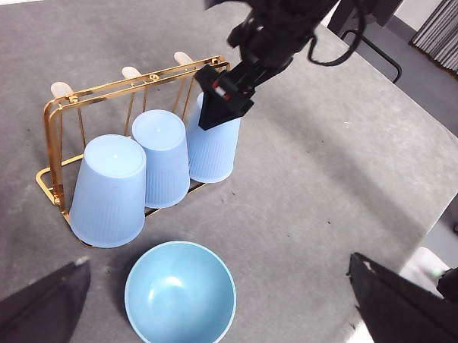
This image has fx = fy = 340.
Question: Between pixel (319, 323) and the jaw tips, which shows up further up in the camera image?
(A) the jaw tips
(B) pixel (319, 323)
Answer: A

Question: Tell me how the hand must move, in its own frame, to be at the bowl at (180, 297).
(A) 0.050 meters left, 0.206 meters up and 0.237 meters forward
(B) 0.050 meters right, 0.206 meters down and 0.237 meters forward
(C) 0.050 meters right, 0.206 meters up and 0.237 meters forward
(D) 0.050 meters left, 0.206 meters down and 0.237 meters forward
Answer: D

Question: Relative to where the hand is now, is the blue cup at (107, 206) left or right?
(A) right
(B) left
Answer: B

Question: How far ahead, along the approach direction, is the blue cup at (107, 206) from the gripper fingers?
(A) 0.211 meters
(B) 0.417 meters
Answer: A

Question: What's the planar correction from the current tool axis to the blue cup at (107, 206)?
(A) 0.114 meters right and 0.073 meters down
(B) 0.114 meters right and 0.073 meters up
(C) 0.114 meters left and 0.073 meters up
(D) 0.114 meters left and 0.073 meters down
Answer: D

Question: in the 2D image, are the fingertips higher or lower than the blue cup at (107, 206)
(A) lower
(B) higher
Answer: A

